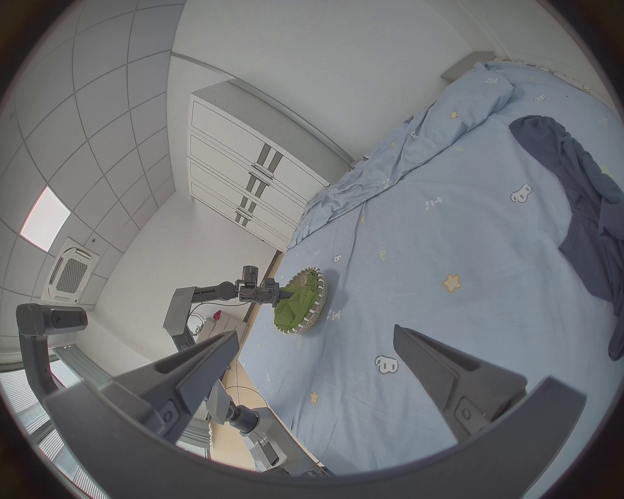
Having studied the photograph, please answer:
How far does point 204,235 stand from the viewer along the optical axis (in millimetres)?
3164

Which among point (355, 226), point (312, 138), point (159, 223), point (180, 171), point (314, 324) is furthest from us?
point (159, 223)

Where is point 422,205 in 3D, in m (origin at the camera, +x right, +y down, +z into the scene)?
(0.318, -0.128, 0.423)

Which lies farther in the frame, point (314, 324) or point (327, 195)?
point (327, 195)

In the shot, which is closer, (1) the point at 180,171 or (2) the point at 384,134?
(2) the point at 384,134

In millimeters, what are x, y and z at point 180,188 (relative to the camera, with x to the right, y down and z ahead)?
(-2891, -1366, 3023)

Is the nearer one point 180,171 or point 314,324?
point 314,324

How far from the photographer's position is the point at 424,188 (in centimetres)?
44.3

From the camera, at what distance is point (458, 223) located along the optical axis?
0.977ft

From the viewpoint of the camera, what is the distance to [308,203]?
4.816 feet

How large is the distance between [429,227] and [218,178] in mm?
2104

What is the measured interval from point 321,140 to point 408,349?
6.149 feet

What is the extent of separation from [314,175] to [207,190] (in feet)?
5.193

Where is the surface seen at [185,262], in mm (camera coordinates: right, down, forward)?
(-2522, 233, 2908)

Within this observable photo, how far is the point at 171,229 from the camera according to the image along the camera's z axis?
290.5 centimetres

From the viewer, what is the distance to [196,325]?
2.751 m

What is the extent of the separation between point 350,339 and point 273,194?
163.2cm

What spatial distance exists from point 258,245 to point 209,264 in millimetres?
1082

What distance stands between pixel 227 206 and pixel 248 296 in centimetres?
205.4

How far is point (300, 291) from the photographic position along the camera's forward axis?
552 mm

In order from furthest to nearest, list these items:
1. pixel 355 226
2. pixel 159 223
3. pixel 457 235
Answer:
1. pixel 159 223
2. pixel 355 226
3. pixel 457 235

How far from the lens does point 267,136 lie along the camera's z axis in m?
1.194

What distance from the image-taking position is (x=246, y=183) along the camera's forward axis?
1.694 metres
